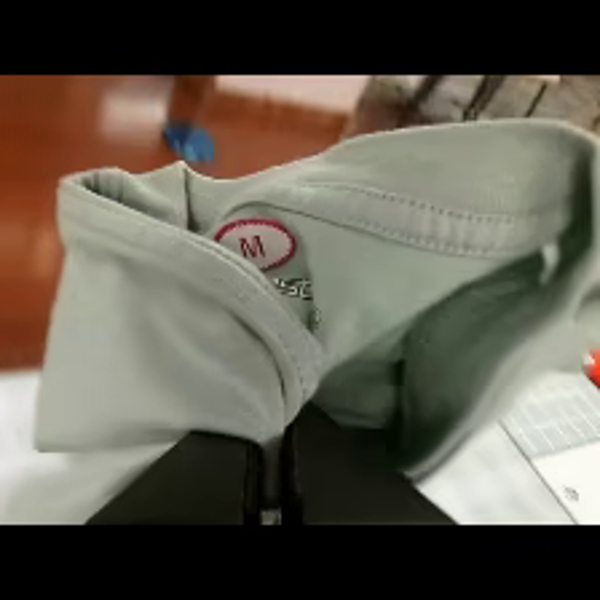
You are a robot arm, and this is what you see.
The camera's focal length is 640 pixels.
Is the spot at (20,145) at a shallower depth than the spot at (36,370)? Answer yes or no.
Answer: No
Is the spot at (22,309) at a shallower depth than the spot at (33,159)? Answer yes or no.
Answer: Yes
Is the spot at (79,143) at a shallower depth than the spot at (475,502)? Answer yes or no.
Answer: No
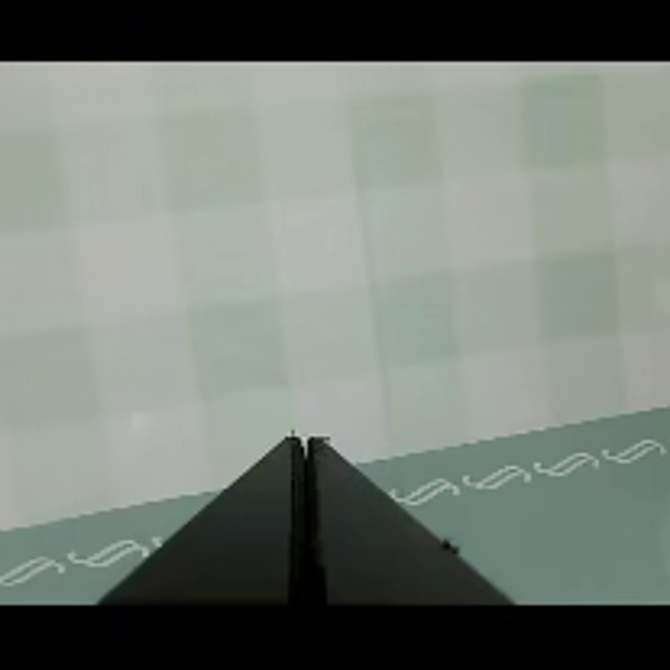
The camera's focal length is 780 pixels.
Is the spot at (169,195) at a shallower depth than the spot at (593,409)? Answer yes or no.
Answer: Yes
